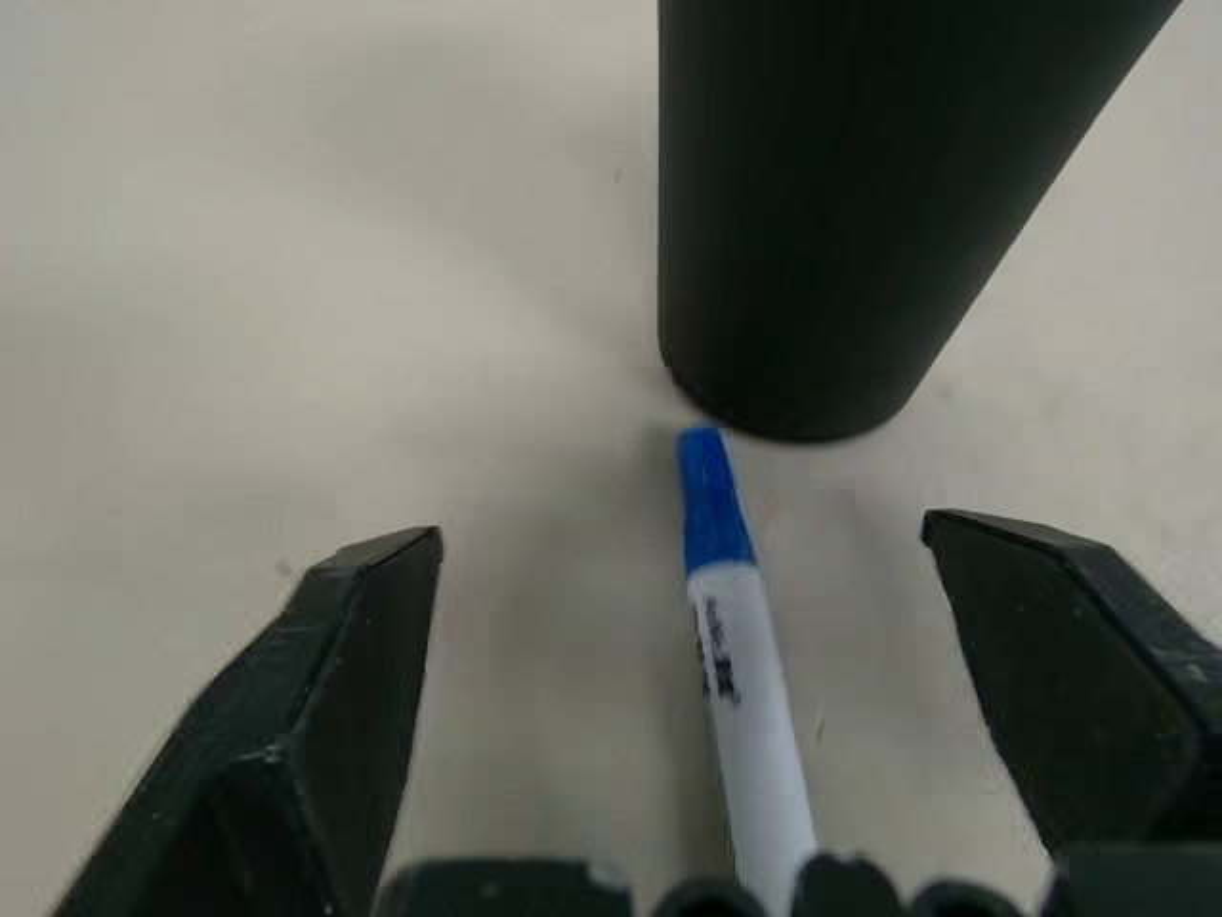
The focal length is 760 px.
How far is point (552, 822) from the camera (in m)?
0.118
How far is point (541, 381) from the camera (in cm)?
16.2
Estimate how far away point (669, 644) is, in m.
0.134
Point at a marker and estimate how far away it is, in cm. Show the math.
Location: (745, 679)
Edges: (704, 678), (780, 665)
Size in the image = √((780 - 704)² + (678 - 665)²) = 77 px
Real size ≈ 1.2 cm
Depth = focal length × real size / size in the image = 760 × 1.2 / 77 = 11.8 cm
